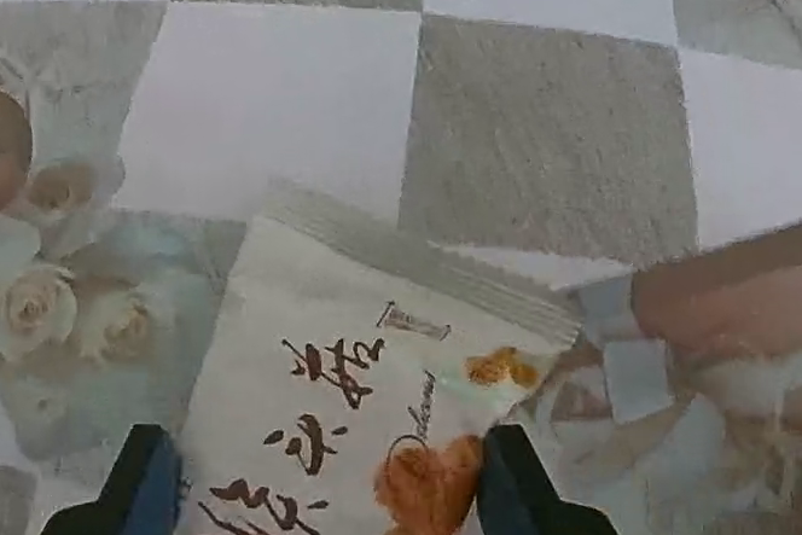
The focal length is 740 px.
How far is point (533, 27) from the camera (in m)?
0.172
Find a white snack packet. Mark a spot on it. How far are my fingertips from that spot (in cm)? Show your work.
Where the fingertips would meet: at (319, 446), depth ≈ 13.1 cm
White snack packet: at (360, 364), depth ≈ 12.4 cm
Forward = object depth - fingertip depth = 12.4 - 13.1 = -0.7 cm
Right of the fingertips ≈ 0.7 cm
Down from the fingertips ≈ -1.6 cm
Distance = √(forward² + right² + down²) = √((-0.7)² + 0.7² + (-1.6)²) = 1.9 cm
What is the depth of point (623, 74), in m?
0.165
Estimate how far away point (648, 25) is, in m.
0.170
